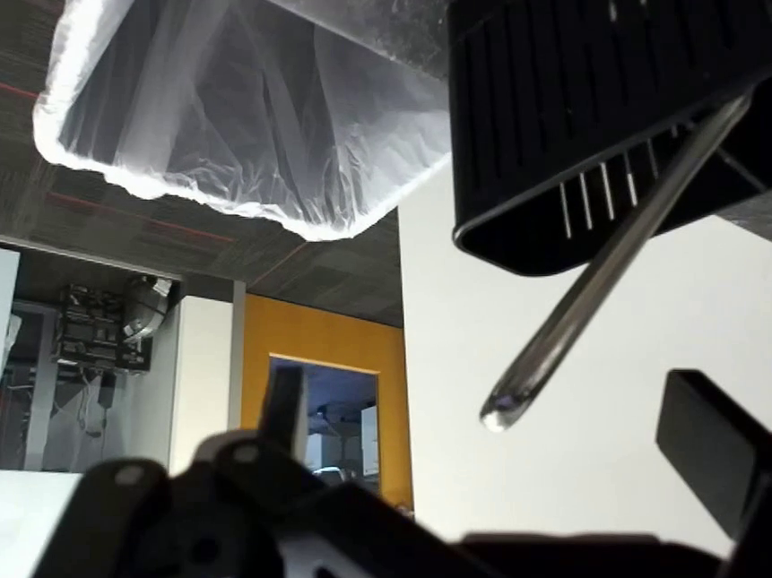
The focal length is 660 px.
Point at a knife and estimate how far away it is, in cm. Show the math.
Location: (611, 261)
Edge pixels: (488, 428), (727, 102)
Apparent size = sqrt((727 - 488)^2 + (428 - 102)^2) = 404 px
Actual size: about 11.4 cm
Depth = focal length * actual size / apparent size = 660 * 11.4 / 404 = 18.6 cm
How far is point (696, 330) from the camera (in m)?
0.678
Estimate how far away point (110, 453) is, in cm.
312.5
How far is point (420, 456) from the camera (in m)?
1.009
